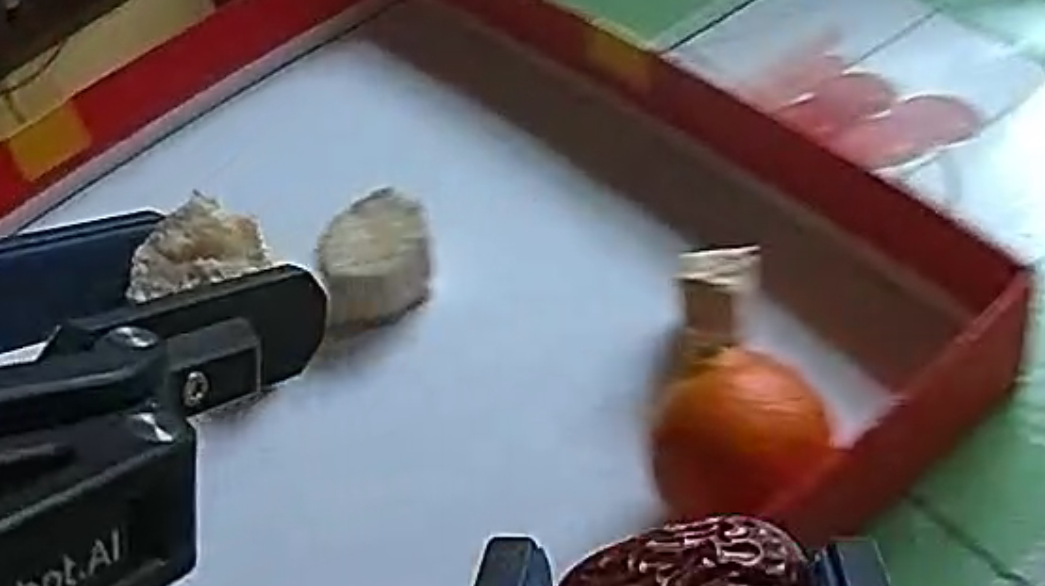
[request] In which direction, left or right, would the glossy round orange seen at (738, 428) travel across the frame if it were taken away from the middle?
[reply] right
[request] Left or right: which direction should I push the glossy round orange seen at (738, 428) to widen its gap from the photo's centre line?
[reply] right
